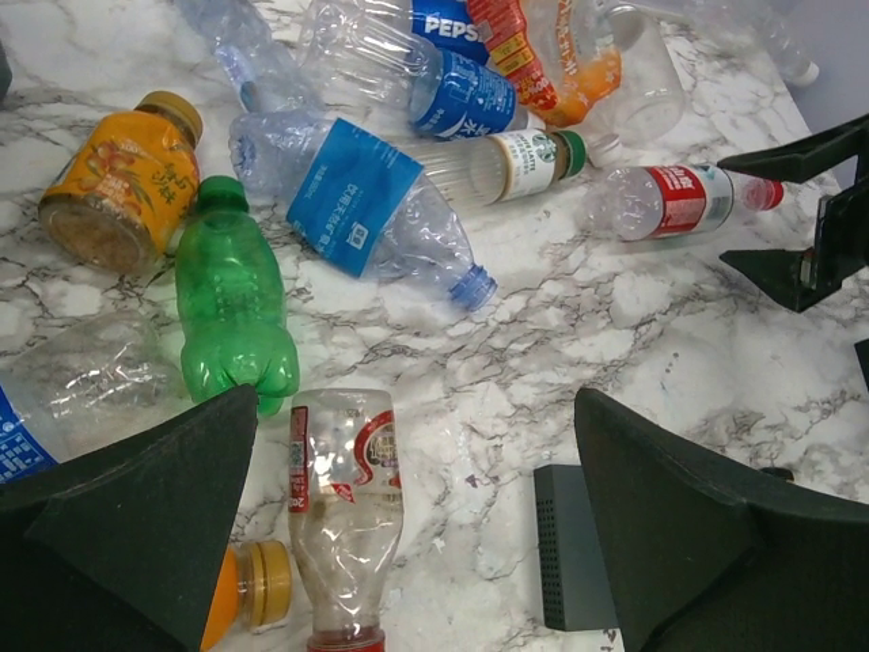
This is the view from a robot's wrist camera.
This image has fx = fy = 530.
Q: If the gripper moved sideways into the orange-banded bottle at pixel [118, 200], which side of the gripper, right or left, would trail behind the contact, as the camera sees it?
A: right
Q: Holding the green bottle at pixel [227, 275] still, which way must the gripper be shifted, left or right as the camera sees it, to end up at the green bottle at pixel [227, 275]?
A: left
